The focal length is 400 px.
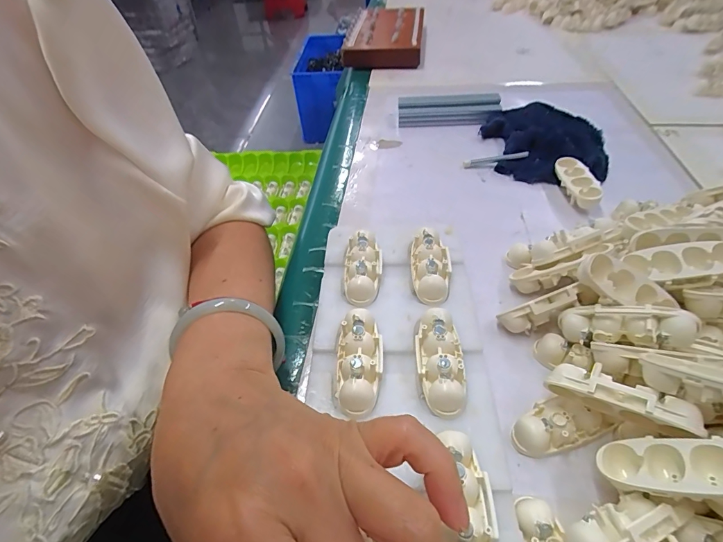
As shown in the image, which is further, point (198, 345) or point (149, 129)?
point (149, 129)

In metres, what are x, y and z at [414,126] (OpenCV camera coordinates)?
(0.062, -0.169, 0.468)

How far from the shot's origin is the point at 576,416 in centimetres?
20.9

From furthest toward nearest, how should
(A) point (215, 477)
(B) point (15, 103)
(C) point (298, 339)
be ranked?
(C) point (298, 339) > (B) point (15, 103) > (A) point (215, 477)

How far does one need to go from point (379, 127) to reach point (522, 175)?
18.0 cm

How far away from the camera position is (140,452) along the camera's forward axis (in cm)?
22.2

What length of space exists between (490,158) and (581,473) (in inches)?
11.54

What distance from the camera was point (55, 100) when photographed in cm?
19.7

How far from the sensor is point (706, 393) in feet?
0.559

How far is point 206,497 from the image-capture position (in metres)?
0.118

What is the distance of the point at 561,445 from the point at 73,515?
0.796 ft

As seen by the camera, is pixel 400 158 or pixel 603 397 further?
pixel 400 158

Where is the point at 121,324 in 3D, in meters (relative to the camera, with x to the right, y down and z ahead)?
(-0.143, 0.032, 0.240)

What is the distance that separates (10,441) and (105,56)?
19.4cm

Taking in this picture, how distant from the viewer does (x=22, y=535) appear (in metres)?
0.177

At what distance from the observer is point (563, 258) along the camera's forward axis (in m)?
0.266

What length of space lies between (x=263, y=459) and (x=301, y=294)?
0.573 feet

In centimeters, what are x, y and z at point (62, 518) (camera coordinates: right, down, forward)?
(-14.1, 11.7, 18.9)

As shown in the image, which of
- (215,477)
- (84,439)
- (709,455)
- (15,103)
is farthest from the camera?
(84,439)

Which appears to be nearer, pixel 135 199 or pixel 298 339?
pixel 135 199

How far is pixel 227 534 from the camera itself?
4.24 inches

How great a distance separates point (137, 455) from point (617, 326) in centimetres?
27.4

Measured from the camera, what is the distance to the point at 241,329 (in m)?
0.203
